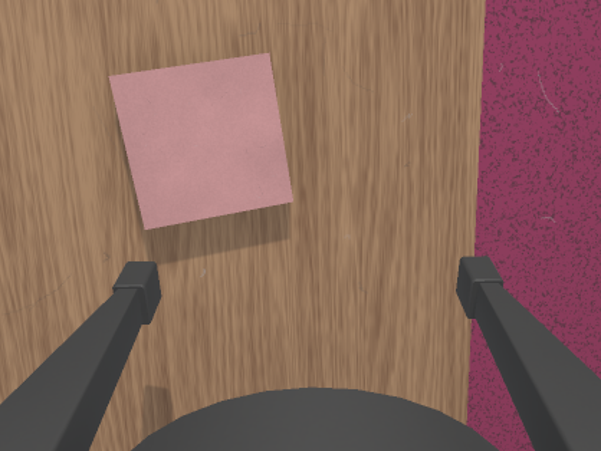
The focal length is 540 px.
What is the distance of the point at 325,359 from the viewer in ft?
0.769

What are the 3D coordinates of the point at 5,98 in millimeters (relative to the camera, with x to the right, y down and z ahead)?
(-101, -44, 188)

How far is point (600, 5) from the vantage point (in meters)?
0.213

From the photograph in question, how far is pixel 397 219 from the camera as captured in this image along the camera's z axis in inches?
8.76

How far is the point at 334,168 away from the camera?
213mm

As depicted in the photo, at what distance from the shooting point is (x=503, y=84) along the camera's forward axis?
0.707ft

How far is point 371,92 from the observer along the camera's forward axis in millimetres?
207

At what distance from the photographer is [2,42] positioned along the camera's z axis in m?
0.183

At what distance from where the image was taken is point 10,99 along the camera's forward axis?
0.188 meters

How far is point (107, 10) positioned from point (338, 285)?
0.134 meters

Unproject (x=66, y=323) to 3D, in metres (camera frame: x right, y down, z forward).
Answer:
(-0.089, 0.037, 0.212)

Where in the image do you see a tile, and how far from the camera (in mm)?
(203, 140), 193 mm

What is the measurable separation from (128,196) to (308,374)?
0.344 feet

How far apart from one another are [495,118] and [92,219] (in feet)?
0.534
